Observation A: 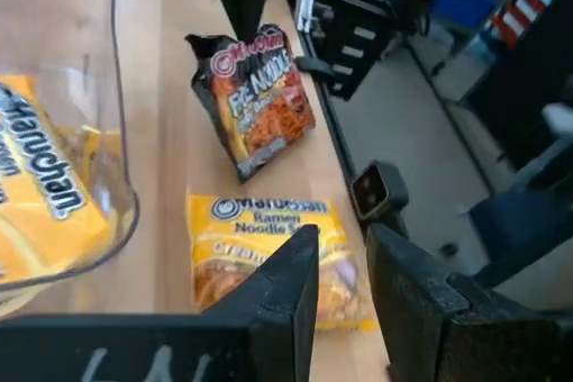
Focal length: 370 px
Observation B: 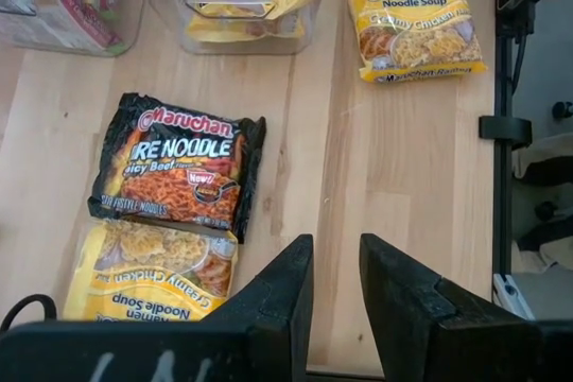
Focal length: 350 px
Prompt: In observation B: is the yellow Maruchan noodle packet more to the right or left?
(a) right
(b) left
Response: (a) right

